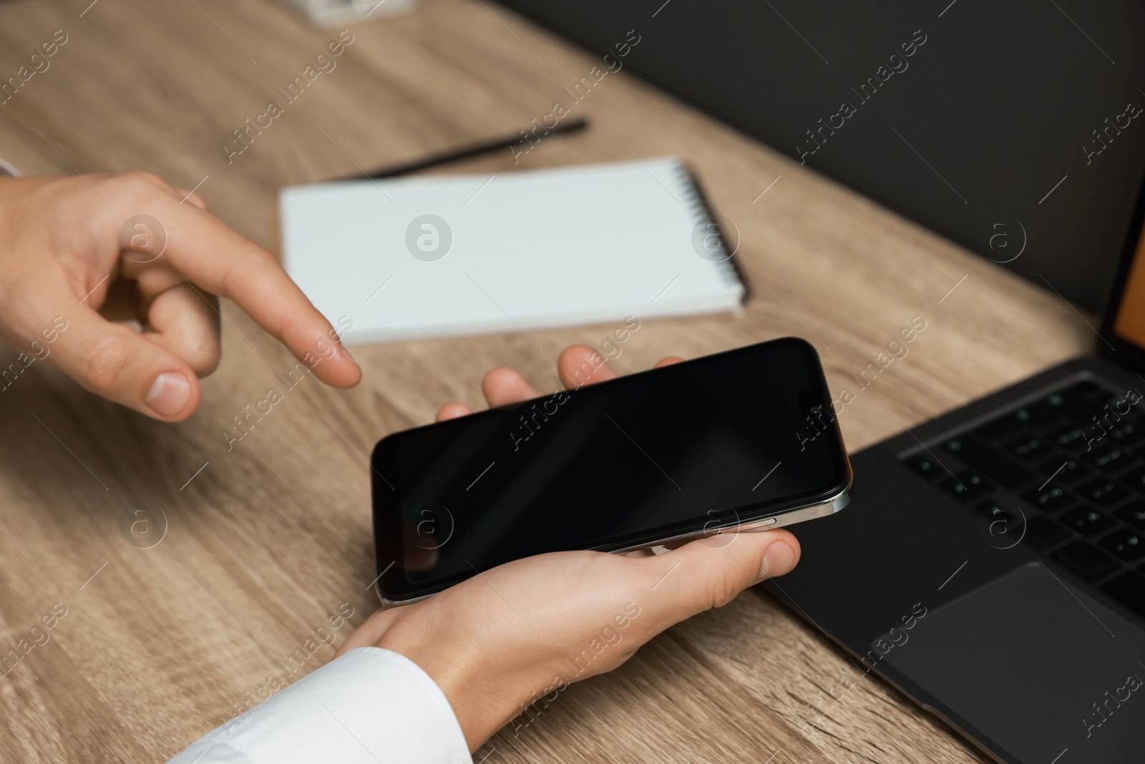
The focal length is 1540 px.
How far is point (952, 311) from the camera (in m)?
0.629
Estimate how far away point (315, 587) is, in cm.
51.9
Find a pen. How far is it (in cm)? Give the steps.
Location: (469, 150)
Edges: (347, 177), (587, 122)
Size in the image = sqrt((587 - 347)^2 + (177 - 122)^2) = 246 px
True size ≈ 11.7 cm
Distance from the camera = focal length * true size / size in the image = 1540 * 11.7 / 246 = 73.2 cm
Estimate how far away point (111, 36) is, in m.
0.831
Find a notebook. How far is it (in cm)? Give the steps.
Location: (507, 250)
Edges: (283, 253), (733, 246)
Size in the image = sqrt((733 - 283)^2 + (253 - 246)^2) = 450 px
True size ≈ 19.2 cm
Distance from the camera = focal length * true size / size in the image = 1540 * 19.2 / 450 = 65.7 cm
